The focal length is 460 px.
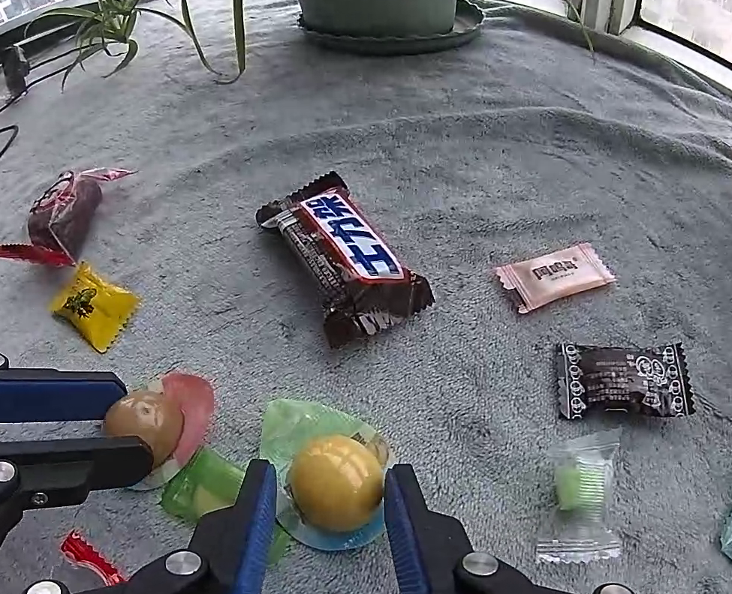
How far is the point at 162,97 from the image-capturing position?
29.8cm

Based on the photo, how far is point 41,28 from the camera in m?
0.342

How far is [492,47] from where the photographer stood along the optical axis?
30.8 cm

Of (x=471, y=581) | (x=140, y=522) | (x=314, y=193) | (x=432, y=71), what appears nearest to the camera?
(x=471, y=581)

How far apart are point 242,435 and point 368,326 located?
54 mm

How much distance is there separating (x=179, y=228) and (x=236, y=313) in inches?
2.50

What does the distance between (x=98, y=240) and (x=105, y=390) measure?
0.106 m

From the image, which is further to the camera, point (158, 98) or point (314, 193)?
point (158, 98)

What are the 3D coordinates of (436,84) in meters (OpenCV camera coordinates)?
(0.046, -0.135, 0.269)

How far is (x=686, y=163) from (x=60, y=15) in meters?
0.505

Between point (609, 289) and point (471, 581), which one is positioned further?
point (609, 289)

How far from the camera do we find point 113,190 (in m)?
0.230

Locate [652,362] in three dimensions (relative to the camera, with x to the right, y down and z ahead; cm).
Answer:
(9.9, 1.9, 13.6)

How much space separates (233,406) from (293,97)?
205 millimetres

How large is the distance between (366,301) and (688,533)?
0.133 metres

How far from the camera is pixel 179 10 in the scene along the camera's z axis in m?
0.471

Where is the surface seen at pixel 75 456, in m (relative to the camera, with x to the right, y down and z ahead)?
(-0.077, 0.040, 0.099)

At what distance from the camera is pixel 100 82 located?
34.9 cm

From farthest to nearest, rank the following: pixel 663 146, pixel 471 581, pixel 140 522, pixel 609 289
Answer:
pixel 663 146, pixel 609 289, pixel 140 522, pixel 471 581

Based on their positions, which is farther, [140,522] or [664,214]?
[664,214]

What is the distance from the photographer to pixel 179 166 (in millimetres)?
234

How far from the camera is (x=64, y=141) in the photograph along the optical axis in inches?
11.17

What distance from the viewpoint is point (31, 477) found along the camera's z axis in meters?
0.088
